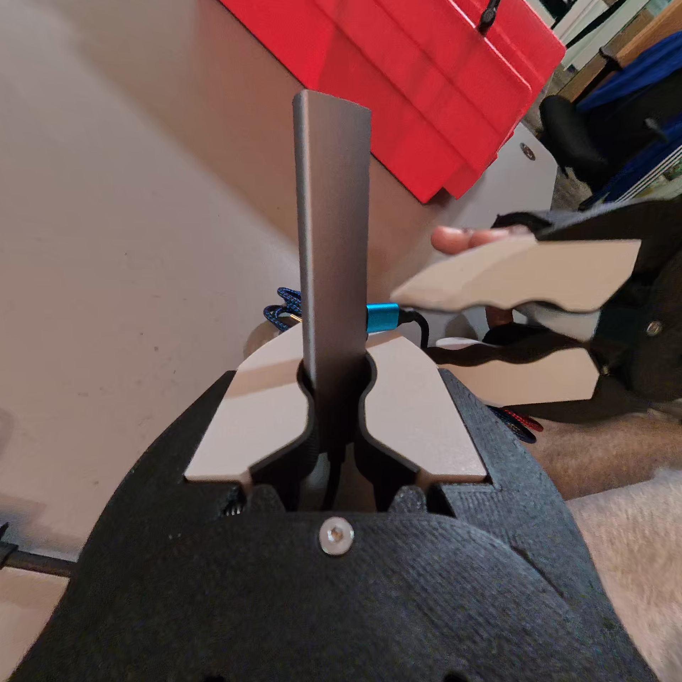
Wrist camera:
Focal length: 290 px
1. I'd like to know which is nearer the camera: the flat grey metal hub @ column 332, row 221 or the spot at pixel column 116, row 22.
It's the flat grey metal hub @ column 332, row 221.
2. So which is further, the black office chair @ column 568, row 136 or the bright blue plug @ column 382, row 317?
The black office chair is further.
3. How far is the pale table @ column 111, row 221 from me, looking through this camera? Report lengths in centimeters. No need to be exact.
The depth is 14 cm.
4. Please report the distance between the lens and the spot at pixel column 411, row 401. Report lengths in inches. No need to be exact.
Around 3 in.
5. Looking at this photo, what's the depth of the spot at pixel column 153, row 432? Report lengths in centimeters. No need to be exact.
Roughly 12 cm from the viewpoint.
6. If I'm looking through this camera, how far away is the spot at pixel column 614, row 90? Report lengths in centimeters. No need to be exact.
It's 172 cm away.
